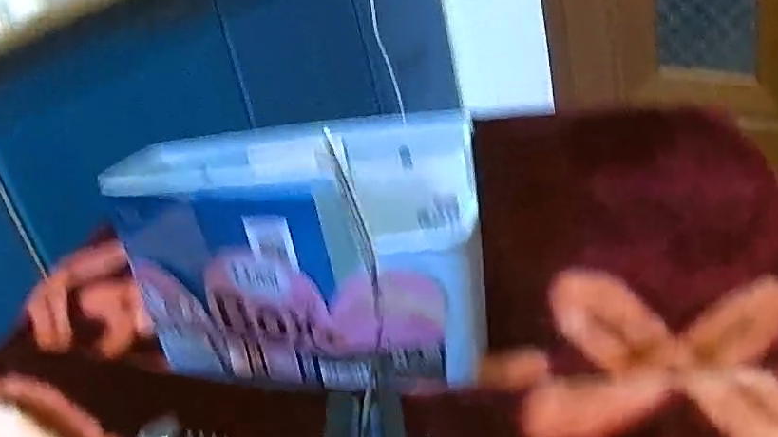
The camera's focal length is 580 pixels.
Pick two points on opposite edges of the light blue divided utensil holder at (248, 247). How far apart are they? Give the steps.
Real size ~ 13.3 cm
Edges: (283, 129), (301, 382)
Size in the image = sqrt((301 - 283)**2 + (382 - 129)**2) = 254 px
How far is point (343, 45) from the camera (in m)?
1.197
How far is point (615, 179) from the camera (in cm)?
38.1
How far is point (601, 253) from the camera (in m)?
0.318
